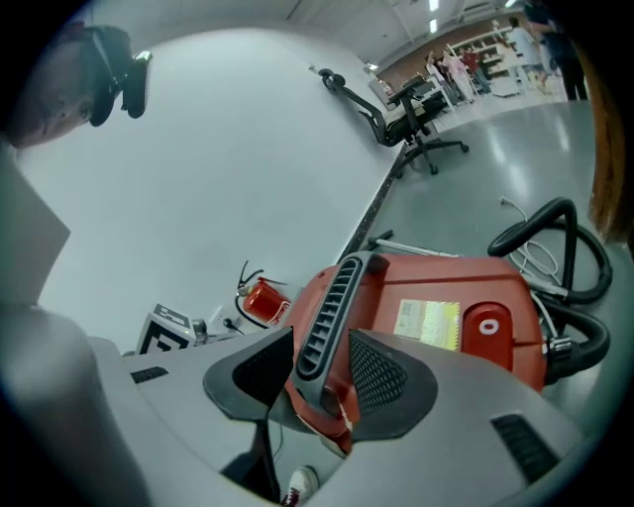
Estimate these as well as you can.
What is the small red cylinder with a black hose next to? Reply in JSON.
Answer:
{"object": "fire extinguisher", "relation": "next to", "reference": "white wall"}
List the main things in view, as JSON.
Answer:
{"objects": ["red vacuum cleaner", "black hose", "fire extinguisher", "office chair", "printed black-and-white marker", "white cable", "shoe", "people"]}
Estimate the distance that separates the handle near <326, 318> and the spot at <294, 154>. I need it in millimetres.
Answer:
approximately 850 millimetres
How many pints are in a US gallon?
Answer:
There are 8 US pints in a US gallon.
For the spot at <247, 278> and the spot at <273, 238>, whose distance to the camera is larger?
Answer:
the spot at <273, 238>
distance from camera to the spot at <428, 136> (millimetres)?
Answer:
approximately 1034 millimetres
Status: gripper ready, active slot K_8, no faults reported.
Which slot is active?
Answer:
The active slot is K_8.
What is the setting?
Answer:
It is a large indoor room with a smooth grey floor, a white wall and people in the background.
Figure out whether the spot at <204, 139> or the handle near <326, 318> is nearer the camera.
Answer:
the handle near <326, 318>
